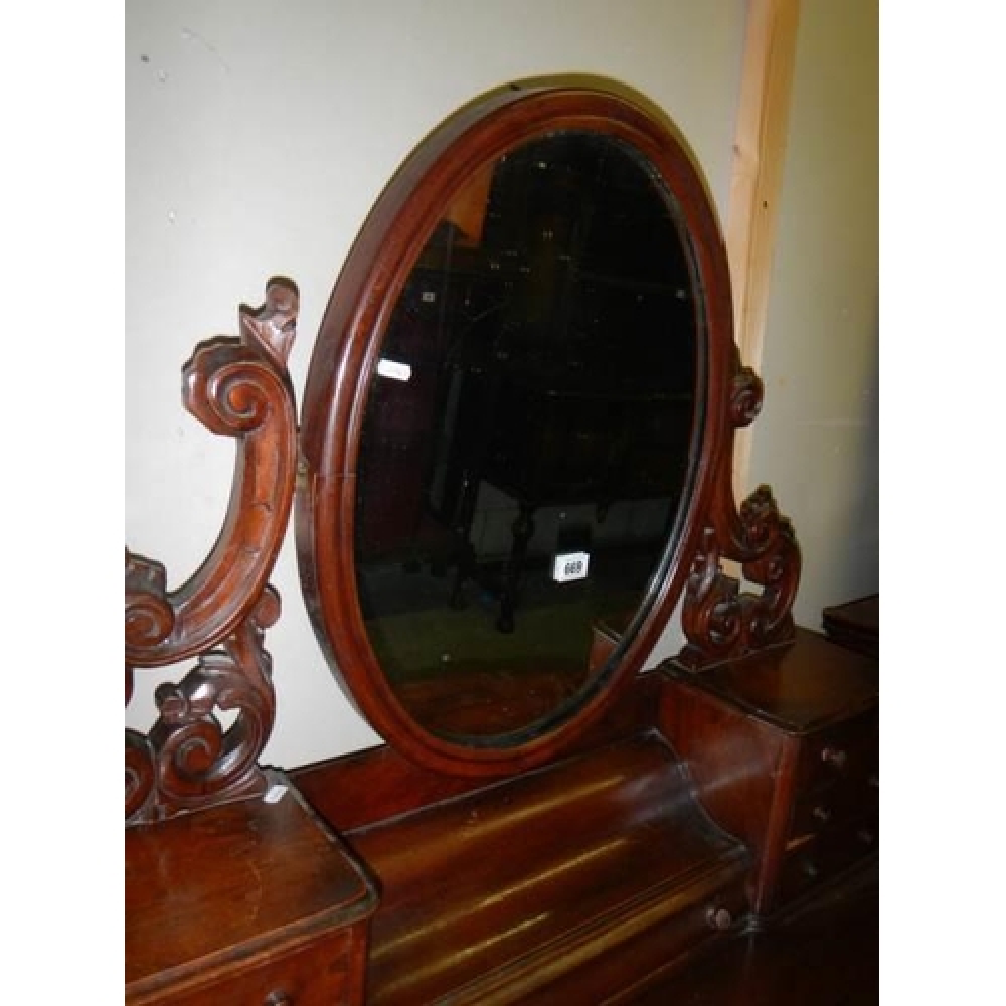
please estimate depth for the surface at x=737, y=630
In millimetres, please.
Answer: Approximately 1350 mm
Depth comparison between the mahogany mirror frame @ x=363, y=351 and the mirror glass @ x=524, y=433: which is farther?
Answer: The mirror glass
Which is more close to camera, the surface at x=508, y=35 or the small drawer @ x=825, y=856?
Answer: The surface at x=508, y=35
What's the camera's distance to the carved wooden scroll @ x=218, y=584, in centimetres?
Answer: Approximately 94.5 cm
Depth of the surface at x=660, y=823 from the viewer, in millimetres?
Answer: Approximately 1241 mm
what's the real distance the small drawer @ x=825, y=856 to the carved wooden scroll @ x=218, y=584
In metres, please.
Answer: Approximately 0.789 m
